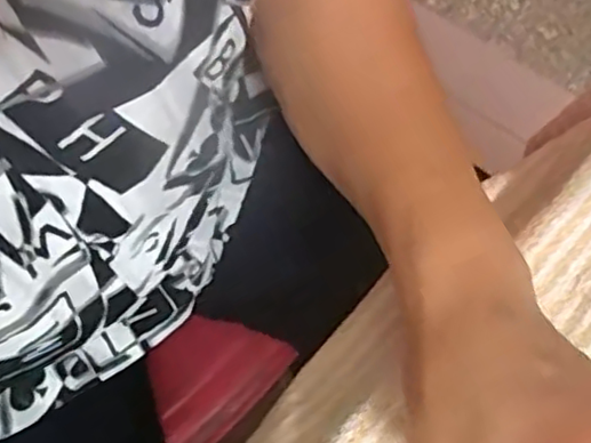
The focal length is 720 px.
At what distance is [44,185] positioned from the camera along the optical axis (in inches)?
9.32

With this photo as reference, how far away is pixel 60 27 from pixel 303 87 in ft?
0.432

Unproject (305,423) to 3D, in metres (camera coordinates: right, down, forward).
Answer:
(0.005, 0.085, 0.306)

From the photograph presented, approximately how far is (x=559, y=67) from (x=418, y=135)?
758 mm

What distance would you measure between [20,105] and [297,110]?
0.467ft

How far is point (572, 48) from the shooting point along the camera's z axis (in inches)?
38.05

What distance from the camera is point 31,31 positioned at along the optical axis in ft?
0.679

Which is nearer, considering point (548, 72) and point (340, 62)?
point (340, 62)

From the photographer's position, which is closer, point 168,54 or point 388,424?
point 168,54

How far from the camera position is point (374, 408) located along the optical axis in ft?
0.973

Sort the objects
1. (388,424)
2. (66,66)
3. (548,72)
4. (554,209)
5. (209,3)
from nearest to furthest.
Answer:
(66,66) → (209,3) → (388,424) → (554,209) → (548,72)

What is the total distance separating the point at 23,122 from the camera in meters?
0.220

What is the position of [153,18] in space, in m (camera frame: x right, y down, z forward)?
(-0.044, -0.063, 0.222)

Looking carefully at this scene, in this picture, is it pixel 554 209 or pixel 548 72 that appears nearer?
pixel 554 209

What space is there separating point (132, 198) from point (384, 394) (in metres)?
0.131

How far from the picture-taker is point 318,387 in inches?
12.51

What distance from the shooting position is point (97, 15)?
0.213 meters

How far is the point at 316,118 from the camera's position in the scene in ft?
1.038

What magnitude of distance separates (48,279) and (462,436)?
5.99 inches

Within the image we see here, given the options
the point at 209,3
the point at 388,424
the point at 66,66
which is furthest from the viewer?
the point at 388,424

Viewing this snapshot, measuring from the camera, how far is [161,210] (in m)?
0.282

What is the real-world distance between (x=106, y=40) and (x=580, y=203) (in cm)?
22.3

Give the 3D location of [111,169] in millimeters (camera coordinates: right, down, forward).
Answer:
(-63, -18, 248)
